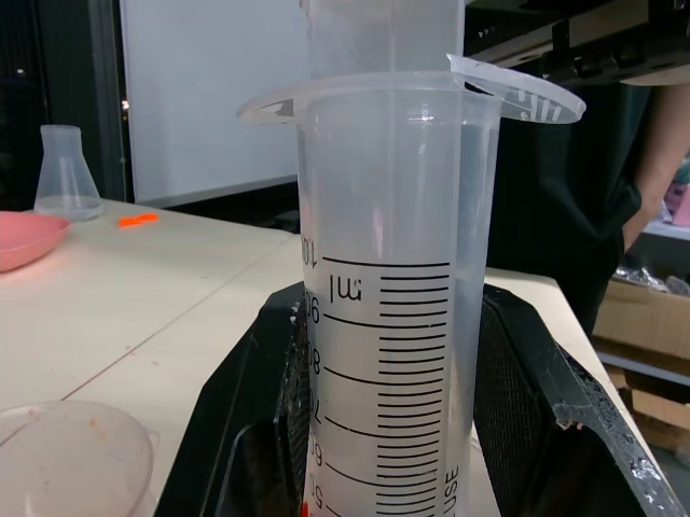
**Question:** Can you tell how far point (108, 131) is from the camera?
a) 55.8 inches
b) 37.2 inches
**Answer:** b) 37.2 inches

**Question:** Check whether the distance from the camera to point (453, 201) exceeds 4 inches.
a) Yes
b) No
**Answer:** b) No

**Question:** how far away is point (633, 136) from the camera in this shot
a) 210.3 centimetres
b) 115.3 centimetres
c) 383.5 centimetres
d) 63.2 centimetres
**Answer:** d) 63.2 centimetres

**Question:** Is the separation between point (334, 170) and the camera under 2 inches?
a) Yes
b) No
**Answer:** b) No

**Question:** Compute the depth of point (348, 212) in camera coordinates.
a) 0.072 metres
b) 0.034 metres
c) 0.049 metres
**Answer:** a) 0.072 metres

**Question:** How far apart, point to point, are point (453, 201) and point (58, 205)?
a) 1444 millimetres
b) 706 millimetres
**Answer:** b) 706 millimetres

